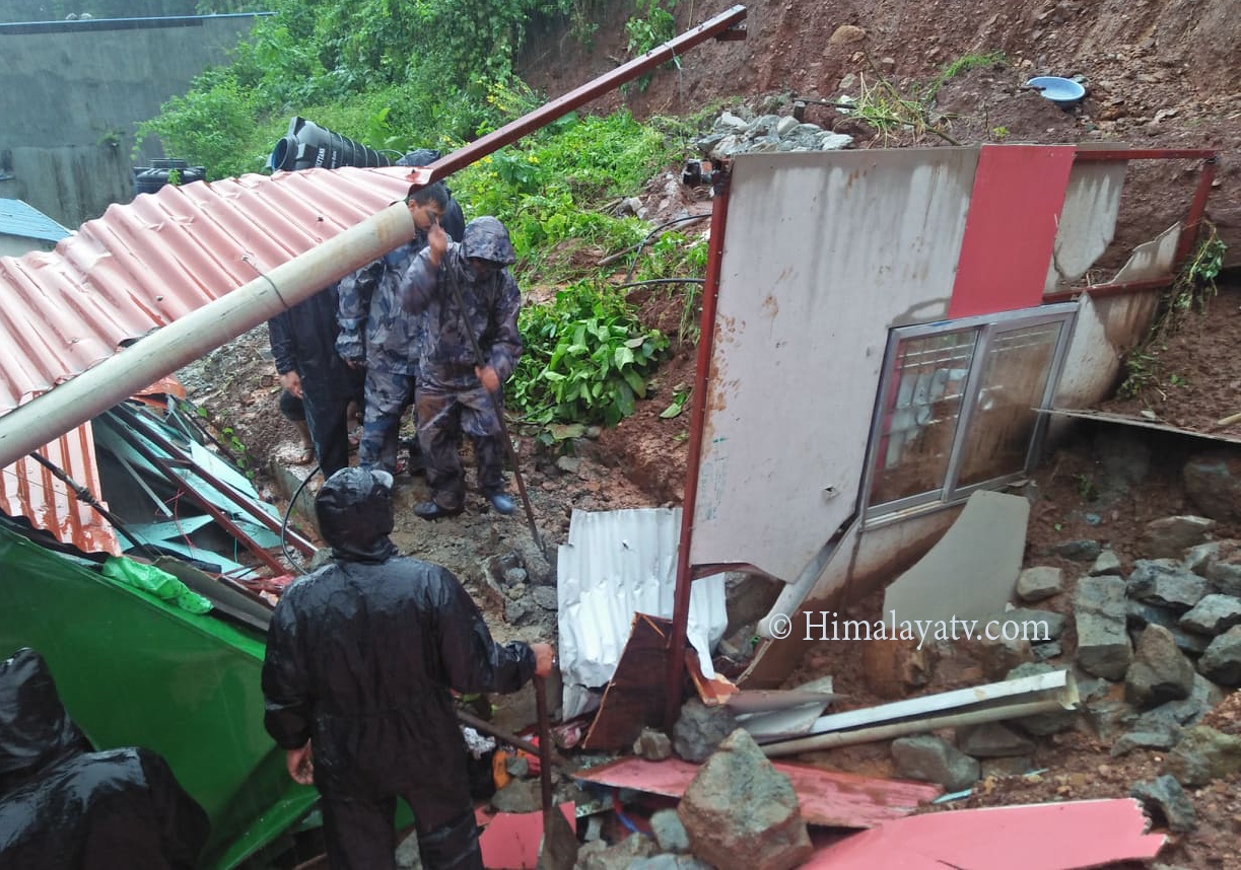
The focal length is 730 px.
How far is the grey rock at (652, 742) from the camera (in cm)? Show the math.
Edges: (632, 745), (672, 745)
True size ≈ 18.8 cm
Size in the image = 672 - 632 = 40 px
Distance from the camera = focal length × true size / size in the image = 730 × 18.8 / 40 = 343.1 cm
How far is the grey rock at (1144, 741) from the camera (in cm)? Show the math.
Edges: (1113, 744), (1178, 739)
True size ≈ 25.9 cm
Size in the image = √((1178 - 1113)² + (744 - 739)²) = 65 px
Distance from the camera = focal length × true size / size in the image = 730 × 25.9 / 65 = 290.9 cm
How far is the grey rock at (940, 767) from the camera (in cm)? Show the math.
Edges: (889, 747), (980, 776)
True size ≈ 40.9 cm
Size in the image = √((980 - 889)² + (776 - 747)²) = 96 px
Distance from the camera = focal length × true size / size in the image = 730 × 40.9 / 96 = 311.0 cm
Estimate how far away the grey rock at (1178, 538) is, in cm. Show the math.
Edges: (1142, 532), (1212, 530)
True size ≈ 35.8 cm
Size in the image = √((1212 - 1142)² + (532 - 530)²) = 70 px
Distance from the camera = focal length × true size / size in the image = 730 × 35.8 / 70 = 373.3 cm
